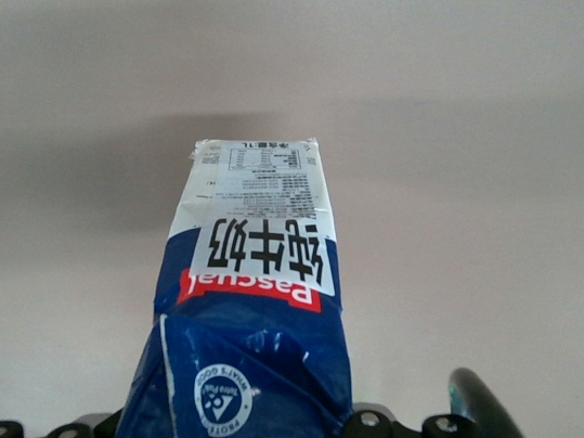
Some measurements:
Input: Compute the depth of the spot at (x=239, y=346) in camera coordinates.
1: 0.830m
2: 0.110m
3: 0.423m
4: 0.215m
Output: 2
Input: Compute the depth of the spot at (x=107, y=373) in camera coordinates.
1: 0.369m
2: 0.539m
3: 0.788m
Output: 2
Input: Compute the depth of the spot at (x=116, y=24) in camera coordinates.
1: 0.191m
2: 0.329m
3: 0.111m
Output: 2
